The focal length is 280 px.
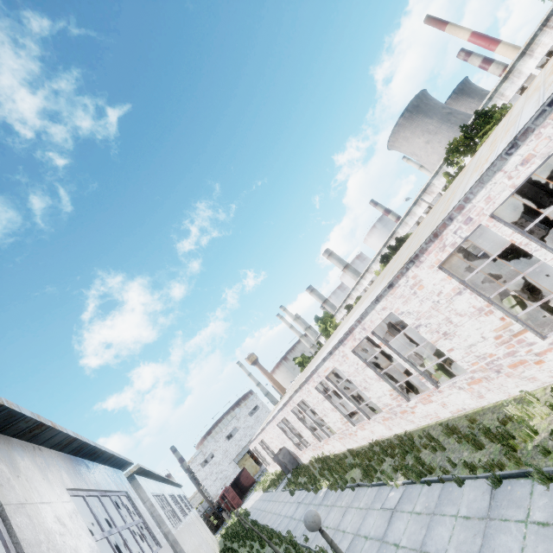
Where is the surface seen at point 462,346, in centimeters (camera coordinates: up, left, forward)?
(-226, -604, 897)

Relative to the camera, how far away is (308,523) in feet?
15.7

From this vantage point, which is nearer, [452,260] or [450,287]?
[450,287]

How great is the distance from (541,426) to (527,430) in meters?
0.48

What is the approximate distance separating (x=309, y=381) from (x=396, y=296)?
391 inches

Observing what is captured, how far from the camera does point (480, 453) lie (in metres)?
8.02

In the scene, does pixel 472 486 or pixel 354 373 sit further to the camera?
pixel 354 373

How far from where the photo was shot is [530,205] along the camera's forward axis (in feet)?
51.2

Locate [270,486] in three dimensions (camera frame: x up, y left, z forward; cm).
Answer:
(-2483, 76, 3262)

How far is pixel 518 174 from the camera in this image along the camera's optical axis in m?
6.00

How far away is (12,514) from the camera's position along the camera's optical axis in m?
3.49

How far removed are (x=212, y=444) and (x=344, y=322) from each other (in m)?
52.3

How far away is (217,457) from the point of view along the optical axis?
5522cm

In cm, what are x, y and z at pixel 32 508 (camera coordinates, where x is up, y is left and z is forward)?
(-333, 350, 396)

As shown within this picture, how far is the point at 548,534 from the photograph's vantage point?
16.7 ft

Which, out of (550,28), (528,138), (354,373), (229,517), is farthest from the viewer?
(229,517)

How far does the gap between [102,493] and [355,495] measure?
10.7 meters

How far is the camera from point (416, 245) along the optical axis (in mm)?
9023

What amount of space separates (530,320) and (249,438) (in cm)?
6073

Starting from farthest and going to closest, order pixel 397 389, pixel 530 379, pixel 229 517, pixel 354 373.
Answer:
pixel 229 517 > pixel 354 373 > pixel 397 389 > pixel 530 379

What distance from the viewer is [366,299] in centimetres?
1348

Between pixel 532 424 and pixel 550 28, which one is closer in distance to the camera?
pixel 532 424

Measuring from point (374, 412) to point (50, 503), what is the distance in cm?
1566
